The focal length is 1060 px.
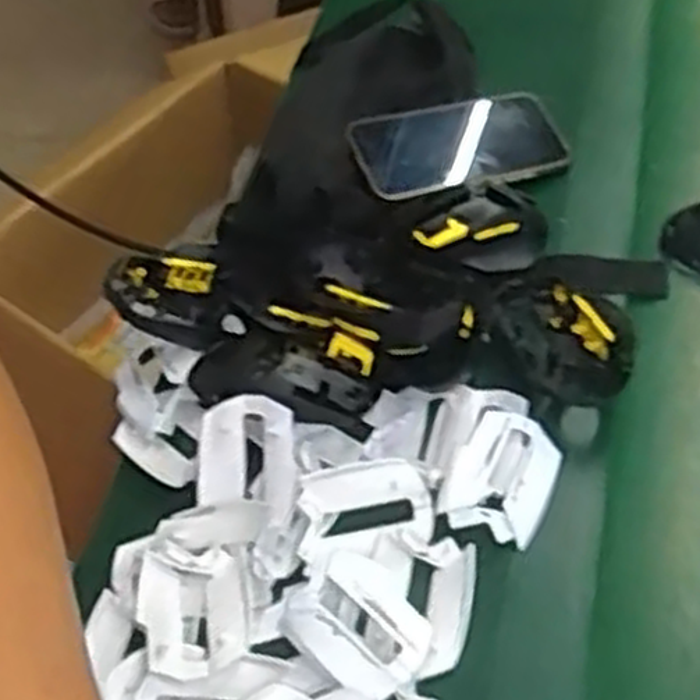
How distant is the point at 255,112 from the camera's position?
1102 mm

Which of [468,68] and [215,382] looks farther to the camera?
[468,68]

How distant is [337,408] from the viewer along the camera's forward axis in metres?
0.64

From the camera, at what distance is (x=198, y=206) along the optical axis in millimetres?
1191

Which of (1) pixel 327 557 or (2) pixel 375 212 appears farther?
(2) pixel 375 212

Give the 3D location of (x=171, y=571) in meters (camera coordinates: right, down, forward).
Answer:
(-0.099, 0.123, 0.609)

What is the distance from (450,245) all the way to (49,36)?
167.2 cm

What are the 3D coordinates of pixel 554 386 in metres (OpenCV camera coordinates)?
(0.127, 0.022, 0.650)

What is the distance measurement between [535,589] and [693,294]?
0.801ft

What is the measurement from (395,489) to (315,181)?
8.41 inches

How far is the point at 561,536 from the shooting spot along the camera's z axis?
0.62m

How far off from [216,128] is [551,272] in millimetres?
562

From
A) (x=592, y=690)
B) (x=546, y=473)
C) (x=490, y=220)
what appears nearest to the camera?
(x=592, y=690)

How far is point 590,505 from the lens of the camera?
626 mm

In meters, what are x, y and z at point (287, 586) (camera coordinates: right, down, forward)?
(-0.034, 0.132, 0.606)

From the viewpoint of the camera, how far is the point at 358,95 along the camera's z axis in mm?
795

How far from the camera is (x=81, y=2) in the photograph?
6.829 feet

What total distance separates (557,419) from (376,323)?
0.425 ft

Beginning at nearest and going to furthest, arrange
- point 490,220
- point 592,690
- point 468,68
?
1. point 592,690
2. point 490,220
3. point 468,68

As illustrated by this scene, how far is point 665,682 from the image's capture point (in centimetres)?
56.7

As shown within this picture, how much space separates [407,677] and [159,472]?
0.678ft

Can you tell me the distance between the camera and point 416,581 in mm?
611

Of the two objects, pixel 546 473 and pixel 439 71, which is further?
pixel 439 71
